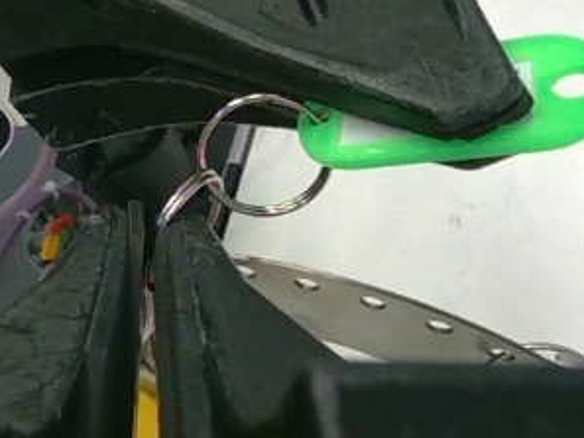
Question: From the camera, how far is point (107, 22)?
Answer: around 0.167 m

Question: Work out how far point (97, 59) is from the camera's viewpoint.
Answer: around 0.186 m

Question: If I'm looking through this camera, how far away is point (583, 281)?
Answer: around 0.443 m

Question: Distance from camera to point (390, 203) minus distance to point (203, 10): what is it?
Answer: around 0.360 m

Question: depth of point (138, 103)
Answer: around 0.189 m

Question: What is the Euclidean distance between point (583, 281) and point (138, 103)?
Answer: around 0.312 m

Question: Say the depth of point (40, 222).
Answer: around 0.576 m

